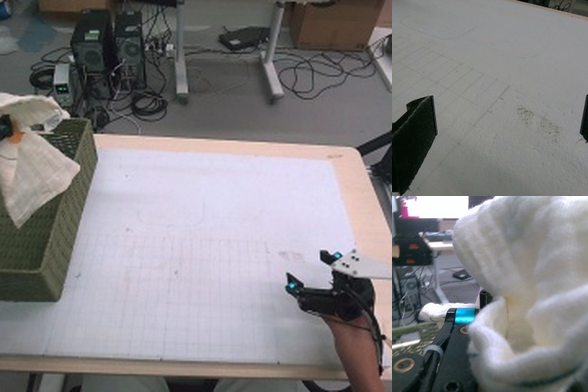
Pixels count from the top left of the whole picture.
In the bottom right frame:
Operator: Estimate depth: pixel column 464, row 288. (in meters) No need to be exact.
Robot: 2.16 meters, roughly.
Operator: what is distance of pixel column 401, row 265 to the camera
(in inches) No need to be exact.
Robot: About 104 inches.
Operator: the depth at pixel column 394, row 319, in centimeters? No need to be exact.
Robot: Roughly 154 centimeters from the viewpoint.
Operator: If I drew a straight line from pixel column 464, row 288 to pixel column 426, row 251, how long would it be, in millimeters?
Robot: They're about 1010 millimeters apart.
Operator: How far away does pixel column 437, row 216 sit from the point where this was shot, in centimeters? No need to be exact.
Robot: Close to 158 centimeters.
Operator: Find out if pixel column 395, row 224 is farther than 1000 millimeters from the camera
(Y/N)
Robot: Y
